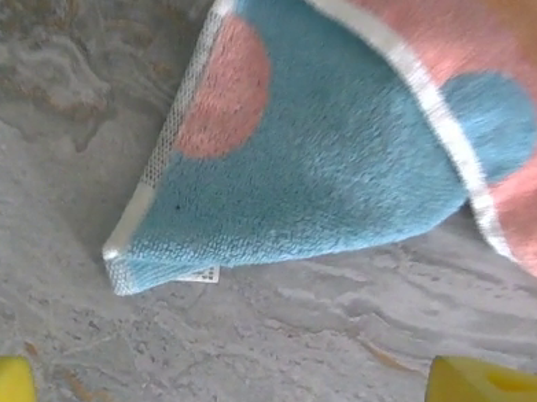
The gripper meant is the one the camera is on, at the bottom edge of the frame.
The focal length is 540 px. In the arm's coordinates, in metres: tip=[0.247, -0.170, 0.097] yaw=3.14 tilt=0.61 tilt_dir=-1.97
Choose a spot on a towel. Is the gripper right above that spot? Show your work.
Towel: at (422, 66)
Going straight down, the gripper lands at: (162, 322)
Error right in the image ≈ 0.065 m
Error up in the image ≈ 0.074 m
Image right, in the arm's axes = (cos(yaw), sin(yaw)) = (cos(3.14), sin(3.14)) = (-1.000, 0.002)
Image up, in the arm's axes = (-sin(yaw), cos(yaw)) = (-0.002, -1.000)
Move = error right × image right + error up × image up = 0.065 × (-1.000, 0.002) + 0.074 × (-0.002, -1.000) = (-0.065, -0.074) m
Goal = tip + move = (0.247, -0.170) + (-0.065, -0.074) = (0.182, -0.244) m
Distance to move = √((-0.065)² + (-0.074)²) = 0.098 m
Lined up (within 0.02 m)? 0.098 ≥ 0.02, so no
